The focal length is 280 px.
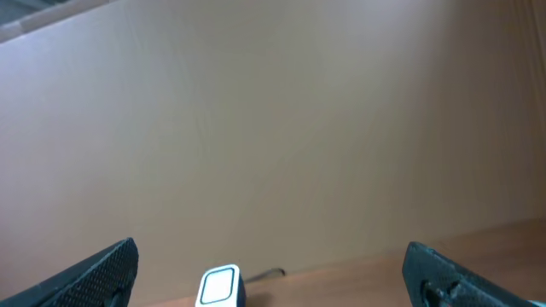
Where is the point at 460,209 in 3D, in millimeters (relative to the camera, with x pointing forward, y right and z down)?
(617, 427, 128)

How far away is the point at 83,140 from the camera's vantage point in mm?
694

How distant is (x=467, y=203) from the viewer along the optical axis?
0.613 metres

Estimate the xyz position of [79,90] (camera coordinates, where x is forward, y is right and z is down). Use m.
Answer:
(0.678, -0.472, -0.153)

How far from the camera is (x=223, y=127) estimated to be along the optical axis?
0.650 meters

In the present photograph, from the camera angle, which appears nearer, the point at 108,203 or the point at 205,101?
the point at 205,101

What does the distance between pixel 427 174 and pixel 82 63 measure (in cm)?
85.4

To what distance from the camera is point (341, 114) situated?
0.617m

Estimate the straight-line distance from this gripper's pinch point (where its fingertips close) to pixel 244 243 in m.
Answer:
0.625

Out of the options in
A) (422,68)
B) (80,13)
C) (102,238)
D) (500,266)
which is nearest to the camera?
(500,266)

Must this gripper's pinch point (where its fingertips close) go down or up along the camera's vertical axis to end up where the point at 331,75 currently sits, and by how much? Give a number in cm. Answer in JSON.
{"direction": "up", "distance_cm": 20.4}

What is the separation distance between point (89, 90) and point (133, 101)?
119 mm

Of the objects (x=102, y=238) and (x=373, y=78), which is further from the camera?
(x=102, y=238)

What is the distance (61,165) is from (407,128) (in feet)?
2.795

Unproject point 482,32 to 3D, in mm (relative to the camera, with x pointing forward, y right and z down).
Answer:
(565, 437, -247)

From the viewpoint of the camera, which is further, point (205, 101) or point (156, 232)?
point (156, 232)

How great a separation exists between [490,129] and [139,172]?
812 millimetres

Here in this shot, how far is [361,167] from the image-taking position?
62.8 centimetres

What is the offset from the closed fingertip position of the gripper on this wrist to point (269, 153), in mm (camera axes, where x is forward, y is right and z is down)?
(552, -3, -31)

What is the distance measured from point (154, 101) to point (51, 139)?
0.301 m

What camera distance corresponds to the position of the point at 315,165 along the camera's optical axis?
63.8cm

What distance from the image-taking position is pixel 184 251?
0.707 m

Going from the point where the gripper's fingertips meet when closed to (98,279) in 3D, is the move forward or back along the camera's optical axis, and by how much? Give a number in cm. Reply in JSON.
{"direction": "back", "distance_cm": 2.1}

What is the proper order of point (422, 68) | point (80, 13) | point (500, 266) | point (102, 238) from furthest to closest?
point (102, 238), point (80, 13), point (422, 68), point (500, 266)

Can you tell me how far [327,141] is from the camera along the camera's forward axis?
62.8 centimetres

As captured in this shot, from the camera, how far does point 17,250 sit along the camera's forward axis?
2.496 ft

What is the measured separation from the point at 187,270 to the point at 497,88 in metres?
0.834
